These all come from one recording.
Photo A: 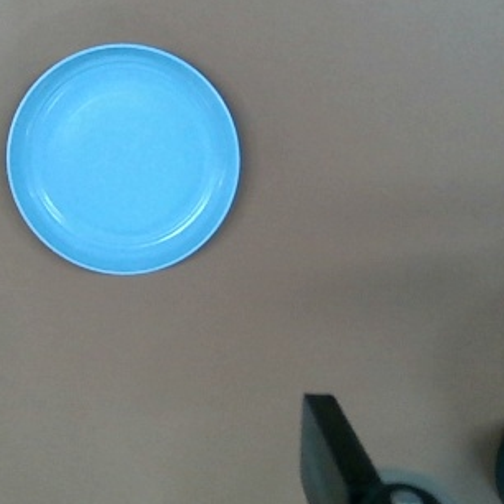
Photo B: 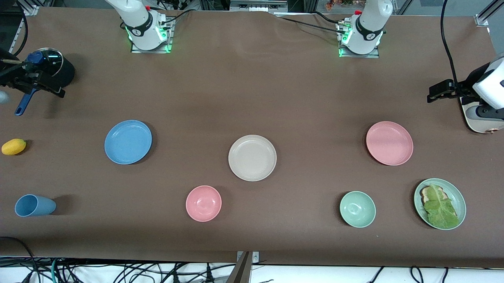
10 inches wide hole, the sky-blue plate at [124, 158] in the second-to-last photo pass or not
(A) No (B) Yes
(B) Yes
